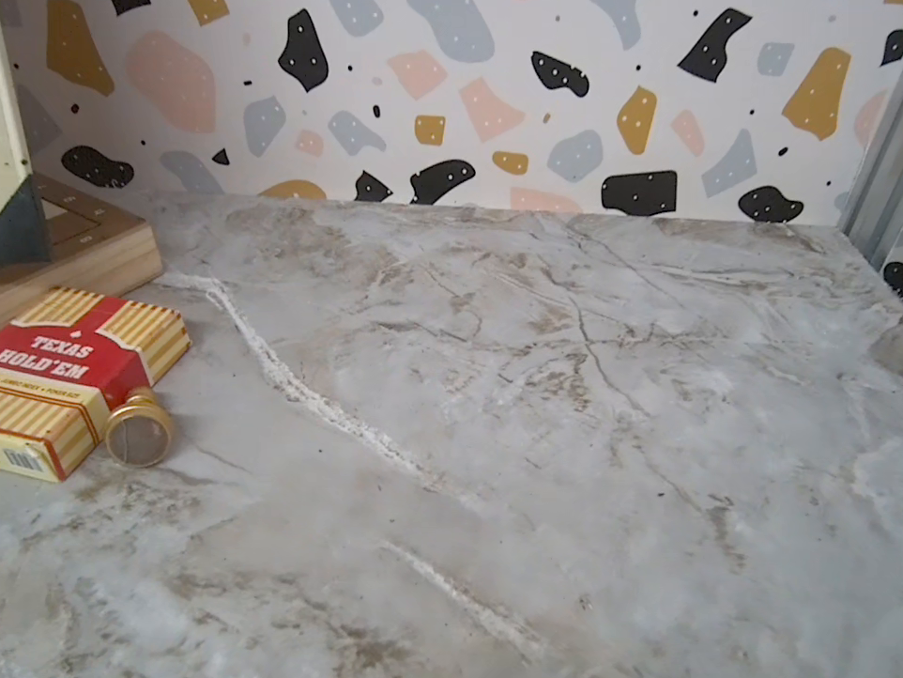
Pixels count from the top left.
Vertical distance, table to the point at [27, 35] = 77mm.
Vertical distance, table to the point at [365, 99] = 54mm.
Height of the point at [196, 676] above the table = 0mm.
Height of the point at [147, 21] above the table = 89mm.
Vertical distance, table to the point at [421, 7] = 107mm.
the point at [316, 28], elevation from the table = 92mm.
